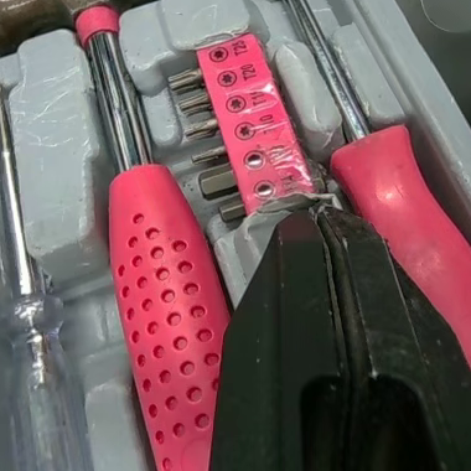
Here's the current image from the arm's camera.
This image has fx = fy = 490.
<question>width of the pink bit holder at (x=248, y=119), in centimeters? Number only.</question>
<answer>1.4</answer>
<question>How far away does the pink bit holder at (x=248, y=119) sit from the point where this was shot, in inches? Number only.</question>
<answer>4.1</answer>
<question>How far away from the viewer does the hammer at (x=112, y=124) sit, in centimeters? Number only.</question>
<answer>11.0</answer>
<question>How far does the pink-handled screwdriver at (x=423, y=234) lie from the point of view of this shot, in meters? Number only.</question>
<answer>0.089</answer>
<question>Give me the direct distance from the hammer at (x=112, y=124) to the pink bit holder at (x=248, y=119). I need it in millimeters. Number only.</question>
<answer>32</answer>
